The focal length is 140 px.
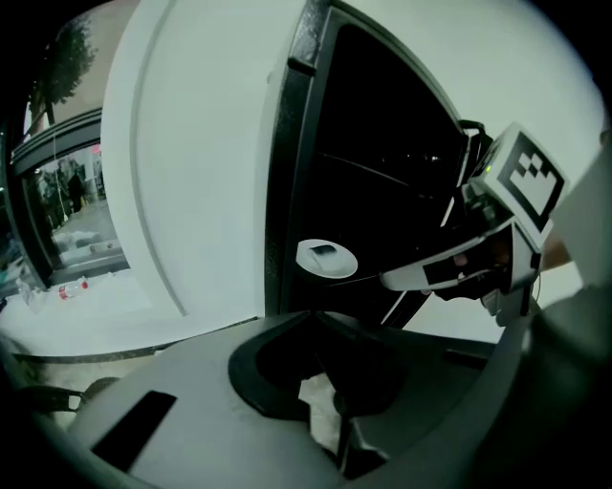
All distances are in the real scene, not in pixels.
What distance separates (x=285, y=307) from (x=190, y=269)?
425 millimetres

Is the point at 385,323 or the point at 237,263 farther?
the point at 237,263

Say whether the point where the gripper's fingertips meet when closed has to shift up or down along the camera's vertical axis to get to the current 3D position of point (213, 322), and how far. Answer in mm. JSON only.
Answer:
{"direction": "down", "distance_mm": 322}

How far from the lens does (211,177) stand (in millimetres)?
319

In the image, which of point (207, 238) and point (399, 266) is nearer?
point (399, 266)

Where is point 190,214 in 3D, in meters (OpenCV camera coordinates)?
(-0.329, -0.082, 0.335)

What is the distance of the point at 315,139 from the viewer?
10.0 cm

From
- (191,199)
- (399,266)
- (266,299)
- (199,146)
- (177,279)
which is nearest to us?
(399,266)

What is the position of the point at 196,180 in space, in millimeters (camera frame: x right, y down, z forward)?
(-291, -164, 303)

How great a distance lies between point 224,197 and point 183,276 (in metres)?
0.314

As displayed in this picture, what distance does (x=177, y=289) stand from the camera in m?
0.404

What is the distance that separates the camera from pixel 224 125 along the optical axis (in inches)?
10.45

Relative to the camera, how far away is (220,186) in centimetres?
34.3

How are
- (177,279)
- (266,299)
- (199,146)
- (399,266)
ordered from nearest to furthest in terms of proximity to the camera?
(399,266) → (266,299) → (199,146) → (177,279)

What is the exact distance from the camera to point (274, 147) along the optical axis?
0.307ft

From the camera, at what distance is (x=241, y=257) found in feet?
1.587

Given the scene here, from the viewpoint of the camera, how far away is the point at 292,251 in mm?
147

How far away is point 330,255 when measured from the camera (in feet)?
1.028

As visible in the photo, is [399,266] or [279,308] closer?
[399,266]

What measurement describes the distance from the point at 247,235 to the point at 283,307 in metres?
0.335

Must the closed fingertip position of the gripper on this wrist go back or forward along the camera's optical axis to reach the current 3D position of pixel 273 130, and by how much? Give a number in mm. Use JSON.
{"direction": "back", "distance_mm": 23}

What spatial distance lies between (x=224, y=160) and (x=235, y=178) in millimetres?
55

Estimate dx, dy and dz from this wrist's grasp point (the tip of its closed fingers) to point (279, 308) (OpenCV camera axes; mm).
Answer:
(-47, 35, 76)

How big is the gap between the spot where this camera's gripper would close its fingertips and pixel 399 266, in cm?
8.3

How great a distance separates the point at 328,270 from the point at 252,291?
45.7cm

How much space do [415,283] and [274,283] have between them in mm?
144

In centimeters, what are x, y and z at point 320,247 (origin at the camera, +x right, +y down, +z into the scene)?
(2.9, 1.0, 33.1)
